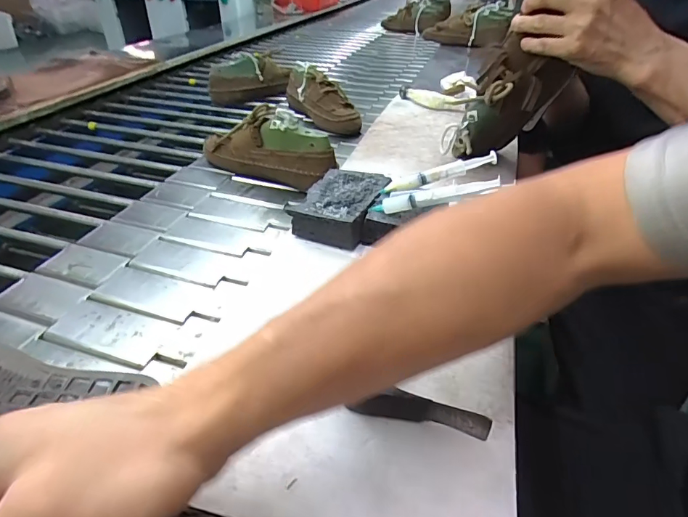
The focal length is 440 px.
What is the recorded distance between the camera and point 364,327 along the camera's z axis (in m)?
0.22

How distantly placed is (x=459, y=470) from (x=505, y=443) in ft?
0.14

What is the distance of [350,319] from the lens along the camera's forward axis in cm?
22.1

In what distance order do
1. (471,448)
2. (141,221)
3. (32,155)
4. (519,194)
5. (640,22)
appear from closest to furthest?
(519,194)
(471,448)
(640,22)
(141,221)
(32,155)

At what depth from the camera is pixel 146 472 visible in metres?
0.17

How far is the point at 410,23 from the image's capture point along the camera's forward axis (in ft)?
6.68

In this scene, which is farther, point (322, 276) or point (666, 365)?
point (666, 365)

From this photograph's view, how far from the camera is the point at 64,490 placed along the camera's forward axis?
0.515 ft

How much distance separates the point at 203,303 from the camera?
1.605ft

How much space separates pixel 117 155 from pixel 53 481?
793 mm

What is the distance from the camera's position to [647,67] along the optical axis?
0.47 meters

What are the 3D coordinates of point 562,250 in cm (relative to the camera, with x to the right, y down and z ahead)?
(12.8, -0.5, 25.9)

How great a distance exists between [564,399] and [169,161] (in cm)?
91.7

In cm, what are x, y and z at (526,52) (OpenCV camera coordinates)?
(21.7, -24.4, 52.2)

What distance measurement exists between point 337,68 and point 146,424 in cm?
137.2

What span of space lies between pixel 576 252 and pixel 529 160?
25.56 inches

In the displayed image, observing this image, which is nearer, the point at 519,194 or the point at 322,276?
the point at 519,194

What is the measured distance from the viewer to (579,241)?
258 mm

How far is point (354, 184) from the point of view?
0.54 metres

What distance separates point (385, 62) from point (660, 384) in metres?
1.21

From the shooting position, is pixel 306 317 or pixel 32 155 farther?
pixel 32 155

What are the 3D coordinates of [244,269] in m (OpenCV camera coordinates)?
(-0.123, 0.014, 0.542)

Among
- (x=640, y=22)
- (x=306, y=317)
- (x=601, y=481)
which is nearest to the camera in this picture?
(x=306, y=317)
